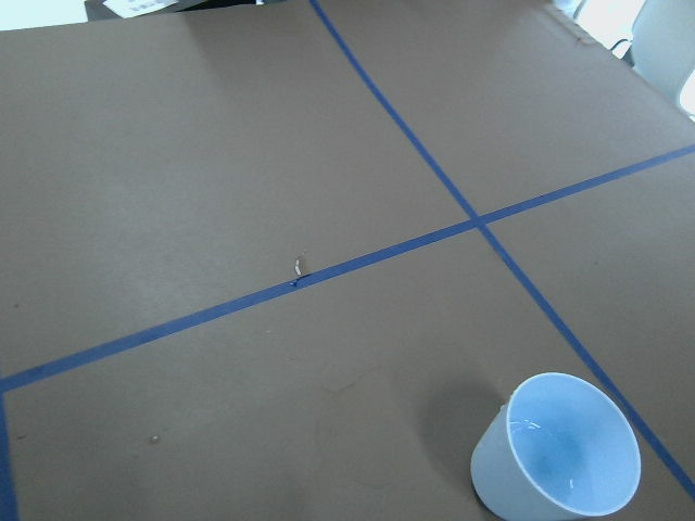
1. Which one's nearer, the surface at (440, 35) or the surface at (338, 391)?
Should be the surface at (338, 391).
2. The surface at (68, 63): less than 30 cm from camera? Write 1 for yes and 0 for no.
0
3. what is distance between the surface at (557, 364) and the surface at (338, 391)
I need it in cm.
I'd say 18.1 cm.
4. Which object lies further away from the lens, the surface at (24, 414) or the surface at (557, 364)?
The surface at (557, 364) is the farther one.
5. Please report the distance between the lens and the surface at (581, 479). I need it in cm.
Estimated at 33.1 cm.
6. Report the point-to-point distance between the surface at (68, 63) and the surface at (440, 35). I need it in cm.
Around 42.4 cm, point to point.
